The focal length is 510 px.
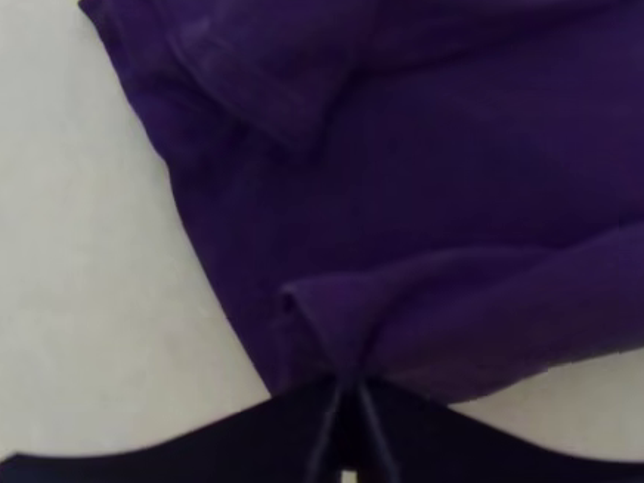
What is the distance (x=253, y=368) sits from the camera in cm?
18.4

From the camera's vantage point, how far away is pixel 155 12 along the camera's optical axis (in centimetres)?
19.8

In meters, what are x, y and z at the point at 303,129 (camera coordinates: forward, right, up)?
(0.188, -0.007, 0.042)

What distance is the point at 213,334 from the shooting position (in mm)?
186

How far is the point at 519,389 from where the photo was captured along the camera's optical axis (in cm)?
18.9

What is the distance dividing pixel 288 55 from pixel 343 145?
1.61 inches

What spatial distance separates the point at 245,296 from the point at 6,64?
6.57 inches

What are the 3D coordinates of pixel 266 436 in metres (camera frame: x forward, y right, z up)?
(0.067, -0.008, -0.027)

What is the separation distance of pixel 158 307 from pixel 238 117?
3.07 inches

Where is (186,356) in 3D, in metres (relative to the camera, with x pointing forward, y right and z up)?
(0.184, -0.051, -0.043)

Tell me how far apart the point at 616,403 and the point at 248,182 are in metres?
0.183

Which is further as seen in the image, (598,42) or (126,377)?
(598,42)

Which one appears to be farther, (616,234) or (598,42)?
(598,42)

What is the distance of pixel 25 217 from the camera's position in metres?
0.190

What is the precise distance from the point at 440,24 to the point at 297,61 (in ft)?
0.215

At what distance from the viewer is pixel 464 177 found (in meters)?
0.194

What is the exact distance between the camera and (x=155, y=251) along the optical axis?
0.191 metres

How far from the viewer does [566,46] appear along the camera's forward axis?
8.33 inches

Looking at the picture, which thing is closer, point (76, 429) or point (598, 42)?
point (76, 429)

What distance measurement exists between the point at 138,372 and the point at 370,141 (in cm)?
12.7

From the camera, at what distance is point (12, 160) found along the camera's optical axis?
0.195m
